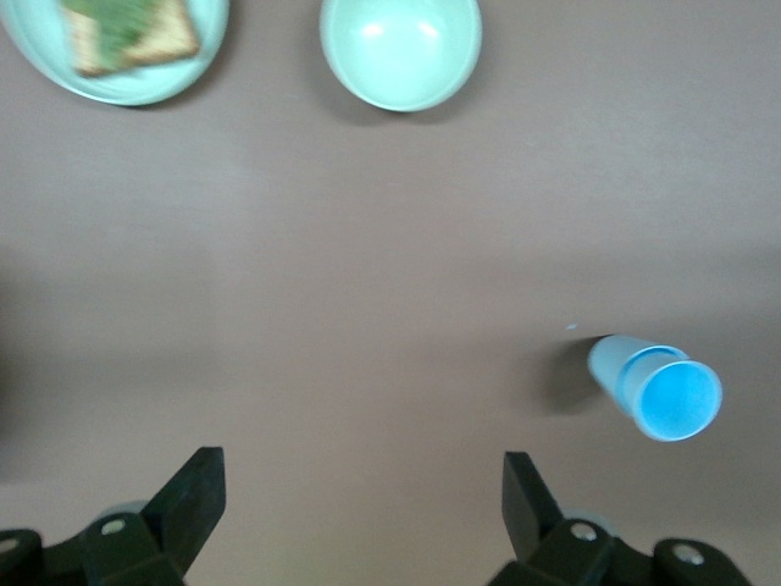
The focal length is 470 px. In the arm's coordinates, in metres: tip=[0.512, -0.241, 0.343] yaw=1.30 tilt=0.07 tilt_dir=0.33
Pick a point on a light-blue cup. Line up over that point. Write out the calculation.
Light-blue cup: pixel (668, 391)
Going straight down, the gripper lands at: (372, 309)
Gap right in the picture ≈ 0.287 m
Gap up in the picture ≈ -0.075 m
Picture right, in the arm's axes = (cos(yaw), sin(yaw)) = (cos(1.30), sin(1.30)) = (0.267, 0.964)
Picture up, in the arm's axes = (-sin(yaw), cos(yaw)) = (-0.964, 0.267)
Move = gap right · picture right + gap up · picture up = 0.287 · (0.267, 0.964) + (-0.075) · (-0.964, 0.267) = (0.149, 0.257) m
Goal = tip + move = (0.512, -0.241) + (0.149, 0.257) = (0.661, 0.016) m
Distance to move = √(0.149² + 0.257²) = 0.297 m
Lined up before moving (within 0.02 m)? 0.297 ≥ 0.02, so no
